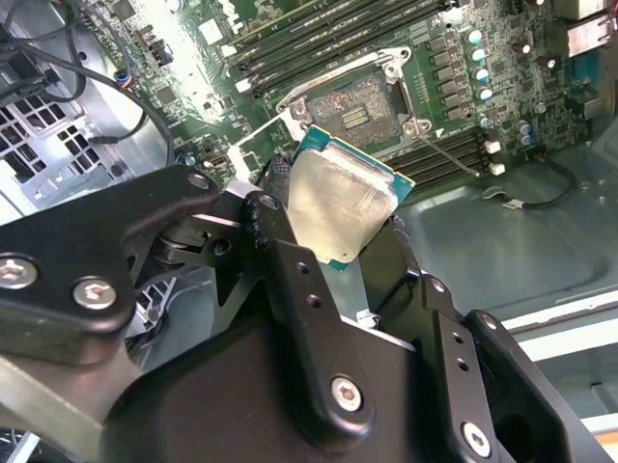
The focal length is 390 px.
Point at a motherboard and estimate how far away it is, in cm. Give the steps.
Pixel: (449, 89)
Endpoints: (139, 95), (606, 95)
Size in pixels = 606 - 139 = 467 px
Physical size ≈ 32.7 cm
Distance = focal length * physical size / size in pixels = 390 * 32.7 / 467 = 27.3 cm
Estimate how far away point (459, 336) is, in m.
0.095
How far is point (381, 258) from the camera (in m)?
0.141
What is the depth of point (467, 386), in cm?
7.9
